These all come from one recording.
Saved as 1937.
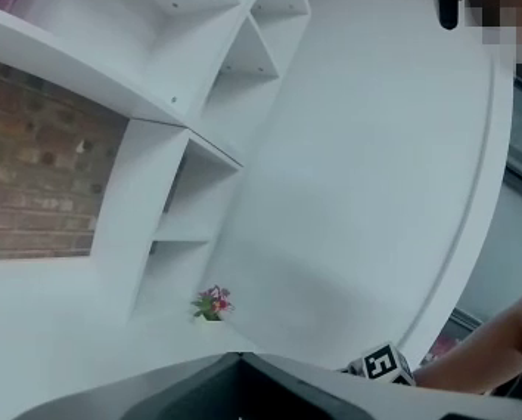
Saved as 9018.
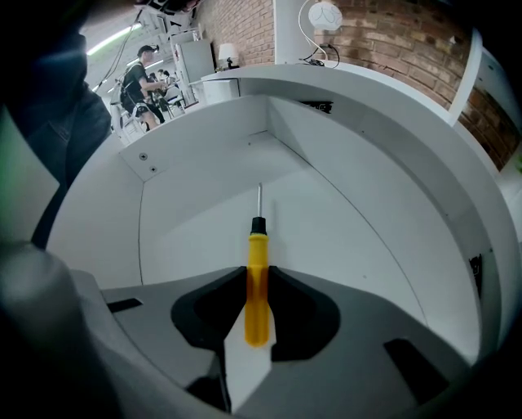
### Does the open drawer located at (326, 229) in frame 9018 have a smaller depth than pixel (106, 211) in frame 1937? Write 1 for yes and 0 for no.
1

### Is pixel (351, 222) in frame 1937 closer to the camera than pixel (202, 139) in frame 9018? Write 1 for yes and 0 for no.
0

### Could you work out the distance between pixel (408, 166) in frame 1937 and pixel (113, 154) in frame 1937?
100.6 cm.

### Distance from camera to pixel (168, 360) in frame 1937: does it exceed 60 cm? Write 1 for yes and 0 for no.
0

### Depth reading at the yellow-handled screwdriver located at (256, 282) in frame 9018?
10.0 cm.

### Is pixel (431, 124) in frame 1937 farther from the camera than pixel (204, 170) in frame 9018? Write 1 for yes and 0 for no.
1

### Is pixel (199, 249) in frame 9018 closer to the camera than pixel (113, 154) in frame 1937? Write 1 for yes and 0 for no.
1

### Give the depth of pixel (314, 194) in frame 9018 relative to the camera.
15.5 cm.

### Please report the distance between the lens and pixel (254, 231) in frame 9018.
11.6 cm.

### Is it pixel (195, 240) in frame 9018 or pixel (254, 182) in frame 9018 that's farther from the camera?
Pixel (254, 182) in frame 9018.

